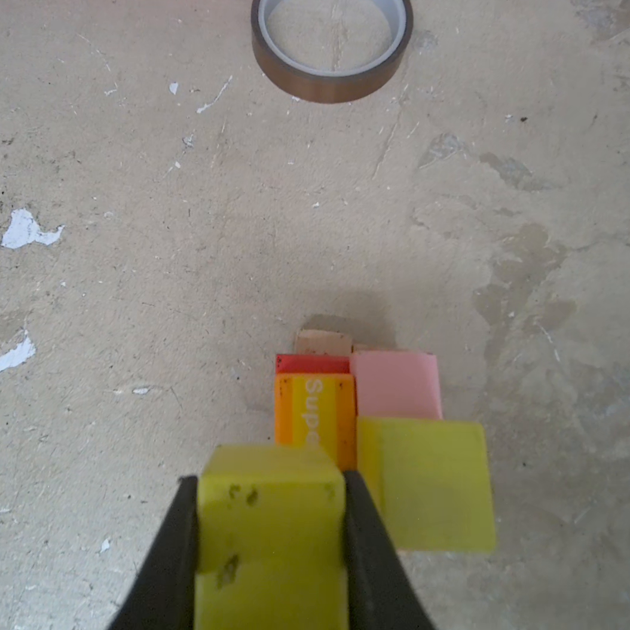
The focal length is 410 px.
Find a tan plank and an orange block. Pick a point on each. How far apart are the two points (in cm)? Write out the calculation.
Tan plank: pixel (324, 343), depth ≈ 17.9 cm
Orange block: pixel (314, 412), depth ≈ 14.3 cm
Gap across the image ≈ 1.9 cm
Depth gap = 17.9 - 14.3 = 3.6 cm
Total distance = √(gap across the image² + depth gap²) = √(1.9² + 3.6²) = 4.1 cm
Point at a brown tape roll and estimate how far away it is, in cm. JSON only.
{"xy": [333, 27], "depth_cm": 24.6}
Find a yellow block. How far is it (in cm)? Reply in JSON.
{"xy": [432, 486], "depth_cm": 10.9}
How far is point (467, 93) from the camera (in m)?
0.232
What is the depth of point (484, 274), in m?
0.202
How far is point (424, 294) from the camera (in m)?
0.199
